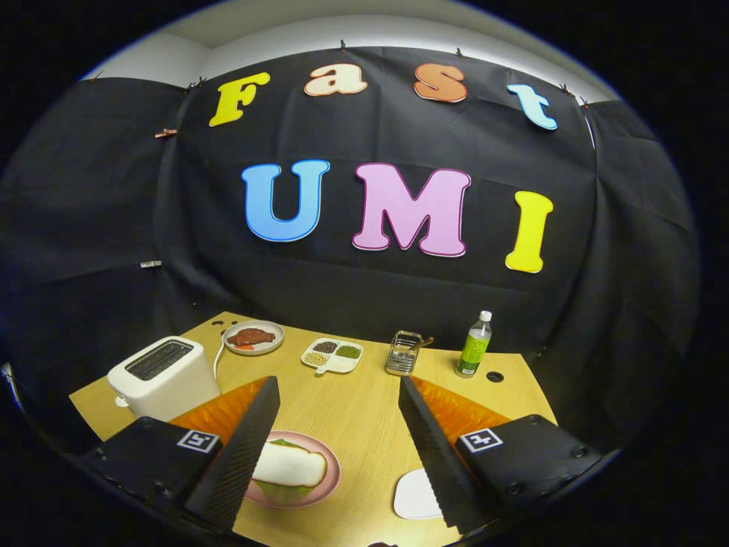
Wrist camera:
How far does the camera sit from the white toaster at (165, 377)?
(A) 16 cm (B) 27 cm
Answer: (B)
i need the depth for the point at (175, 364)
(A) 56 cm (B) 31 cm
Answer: (B)
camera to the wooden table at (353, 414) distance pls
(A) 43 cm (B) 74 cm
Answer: (A)
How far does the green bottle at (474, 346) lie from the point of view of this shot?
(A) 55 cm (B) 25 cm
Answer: (A)
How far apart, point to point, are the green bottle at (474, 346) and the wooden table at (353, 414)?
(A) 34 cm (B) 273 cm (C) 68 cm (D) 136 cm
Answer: (A)
